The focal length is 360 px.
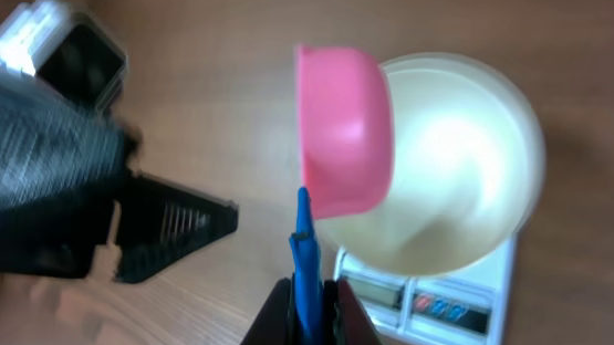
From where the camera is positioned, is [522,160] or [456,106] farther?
[456,106]

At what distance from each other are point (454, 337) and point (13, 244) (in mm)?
309

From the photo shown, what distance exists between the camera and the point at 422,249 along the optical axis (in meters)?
0.295

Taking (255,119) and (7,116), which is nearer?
(7,116)

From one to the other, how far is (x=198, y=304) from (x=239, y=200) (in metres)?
0.144

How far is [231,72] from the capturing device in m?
0.522

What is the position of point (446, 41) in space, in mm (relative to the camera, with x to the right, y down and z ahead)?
(148, -139, 373)

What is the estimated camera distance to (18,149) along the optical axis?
11.4 cm

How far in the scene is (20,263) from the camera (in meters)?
0.147

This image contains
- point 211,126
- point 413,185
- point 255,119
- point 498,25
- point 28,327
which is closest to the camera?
point 413,185

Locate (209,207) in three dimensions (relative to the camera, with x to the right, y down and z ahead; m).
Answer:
(-0.054, 0.019, 0.202)

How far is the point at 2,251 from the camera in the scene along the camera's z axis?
14.0 centimetres

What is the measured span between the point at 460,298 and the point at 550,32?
0.845 ft

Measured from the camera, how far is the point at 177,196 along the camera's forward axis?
0.208 meters

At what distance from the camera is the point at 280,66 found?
479 millimetres

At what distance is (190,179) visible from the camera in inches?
20.46

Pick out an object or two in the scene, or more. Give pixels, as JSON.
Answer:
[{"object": "pink scoop", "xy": [344, 127]}]

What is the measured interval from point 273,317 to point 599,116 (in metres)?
0.347
